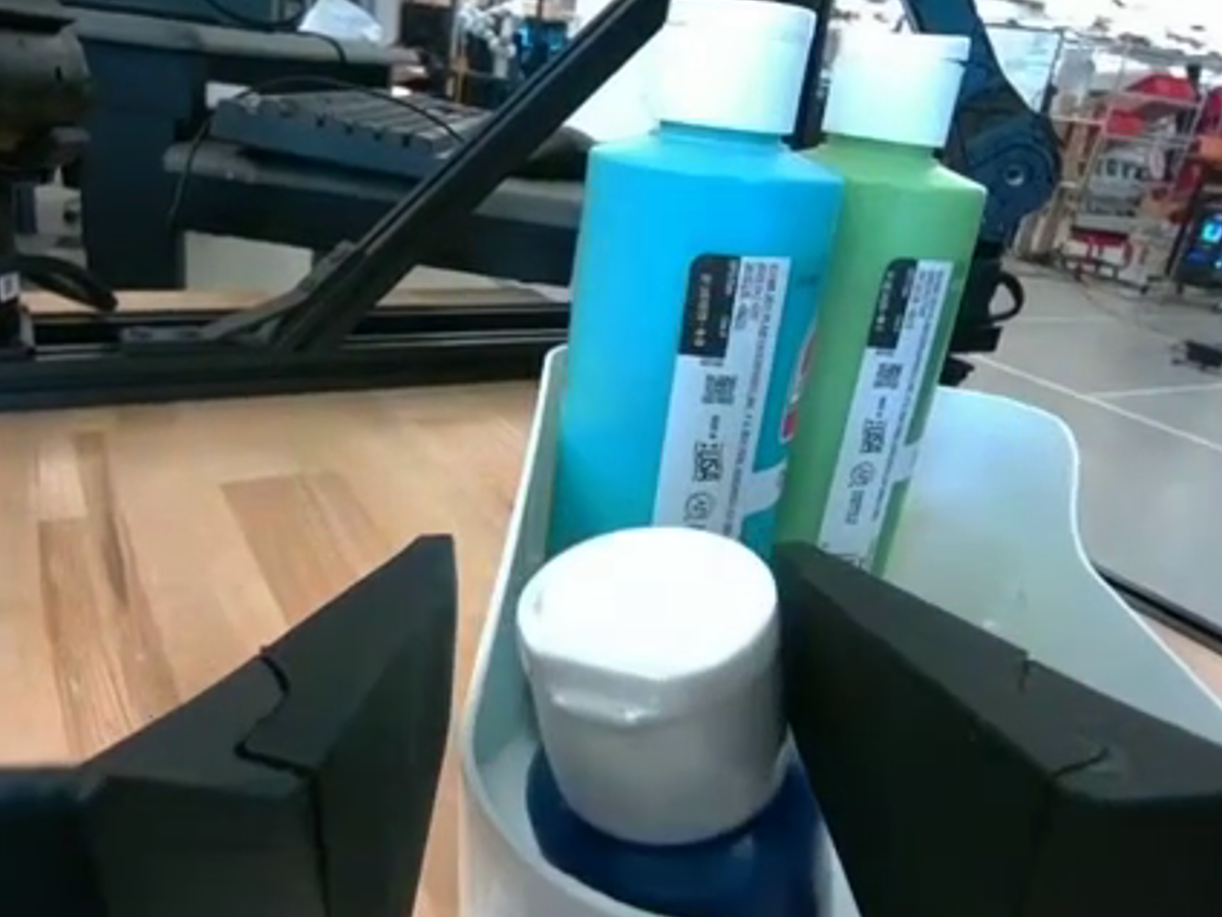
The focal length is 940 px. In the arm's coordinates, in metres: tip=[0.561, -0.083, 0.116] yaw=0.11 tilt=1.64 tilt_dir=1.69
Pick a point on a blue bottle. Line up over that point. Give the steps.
Blue bottle: pixel (710, 206)
Going straight down, the gripper lands at: (616, 578)
Gap right in the image ≈ 0.019 m
Gap up in the image ≈ 0.069 m
Image right, in the arm's axes = (cos(yaw), sin(yaw)) = (cos(0.11), sin(0.11)) = (0.994, 0.110)
Image up, in the arm's axes = (-sin(yaw), cos(yaw)) = (-0.110, 0.994)
Move = gap right × image right + gap up × image up = 0.019 × (0.994, 0.110) + 0.069 × (-0.110, 0.994) = (0.011, 0.071) m
Goal = tip + move = (0.561, -0.083) + (0.011, 0.071) = (0.572, -0.012) m
Length of the move = √(0.011² + 0.071²) = 0.072 m
Already lined up (within 0.02 m)? 0.072 ≥ 0.02, so no
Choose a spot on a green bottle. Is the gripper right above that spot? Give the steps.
Green bottle: pixel (909, 229)
Going straight down, the gripper lands at: (616, 578)
Gap right in the image ≈ 0.064 m
Gap up in the image ≈ 0.094 m
Image right, in the arm's axes = (cos(yaw), sin(yaw)) = (cos(0.11), sin(0.11)) = (0.994, 0.110)
Image up, in the arm's axes = (-sin(yaw), cos(yaw)) = (-0.110, 0.994)
Move = gap right × image right + gap up × image up = 0.064 × (0.994, 0.110) + 0.094 × (-0.110, 0.994) = (0.053, 0.100) m
Goal = tip + move = (0.561, -0.083) + (0.053, 0.100) = (0.614, 0.017) m
Length of the move = √(0.053² + 0.100²) = 0.113 m
Lined up (within 0.02 m)? 0.113 ≥ 0.02, so no
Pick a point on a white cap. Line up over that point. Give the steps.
White cap: pixel (897, 73)
Going straight down, the gripper lands at: (616, 578)
Gap right in the image ≈ 0.061 m
Gap up in the image ≈ 0.106 m
Image right, in the arm's axes = (cos(yaw), sin(yaw)) = (cos(0.11), sin(0.11)) = (0.994, 0.110)
Image up, in the arm's axes = (-sin(yaw), cos(yaw)) = (-0.110, 0.994)
Move = gap right × image right + gap up × image up = 0.061 × (0.994, 0.110) + 0.106 × (-0.110, 0.994) = (0.049, 0.112) m
Goal = tip + move = (0.561, -0.083) + (0.049, 0.112) = (0.610, 0.029) m
Length of the move = √(0.049² + 0.112²) = 0.122 m
Already lined up (within 0.02 m)? 0.122 ≥ 0.02, so no
